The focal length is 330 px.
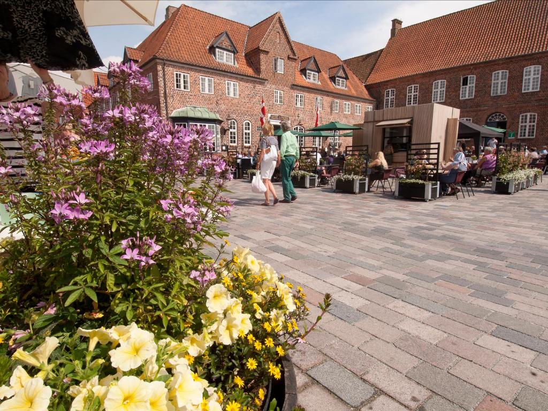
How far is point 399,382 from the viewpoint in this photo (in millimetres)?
1970

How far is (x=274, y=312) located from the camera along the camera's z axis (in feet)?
5.57

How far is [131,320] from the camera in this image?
1.35m

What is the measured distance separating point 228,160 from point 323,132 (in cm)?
2661

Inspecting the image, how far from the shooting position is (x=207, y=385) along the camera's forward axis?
3.94 feet

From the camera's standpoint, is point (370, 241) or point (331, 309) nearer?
point (331, 309)

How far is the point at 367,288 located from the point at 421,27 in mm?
39484

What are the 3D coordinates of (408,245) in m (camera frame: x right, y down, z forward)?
(1.93, 0.58, 4.76)

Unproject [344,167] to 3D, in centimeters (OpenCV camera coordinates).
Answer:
(231, -123, 1081)

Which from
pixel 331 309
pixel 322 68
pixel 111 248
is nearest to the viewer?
pixel 111 248

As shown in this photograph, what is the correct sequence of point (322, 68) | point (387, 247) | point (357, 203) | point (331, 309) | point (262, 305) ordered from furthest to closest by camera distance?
point (322, 68) > point (357, 203) > point (387, 247) > point (331, 309) > point (262, 305)

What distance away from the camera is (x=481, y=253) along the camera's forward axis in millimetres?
4422

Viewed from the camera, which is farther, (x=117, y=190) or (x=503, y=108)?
(x=503, y=108)

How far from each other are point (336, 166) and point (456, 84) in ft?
78.7

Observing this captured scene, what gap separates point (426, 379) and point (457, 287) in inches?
64.6

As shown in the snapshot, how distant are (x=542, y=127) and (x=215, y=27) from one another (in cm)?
2623

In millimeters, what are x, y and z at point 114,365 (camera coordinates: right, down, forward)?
(-486, 490, 1016)

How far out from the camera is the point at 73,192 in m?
1.21

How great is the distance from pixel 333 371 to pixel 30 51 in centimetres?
321

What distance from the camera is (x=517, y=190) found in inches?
426

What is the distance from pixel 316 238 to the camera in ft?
16.5

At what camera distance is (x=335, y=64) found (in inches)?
1449

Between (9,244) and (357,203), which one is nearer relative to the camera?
(9,244)
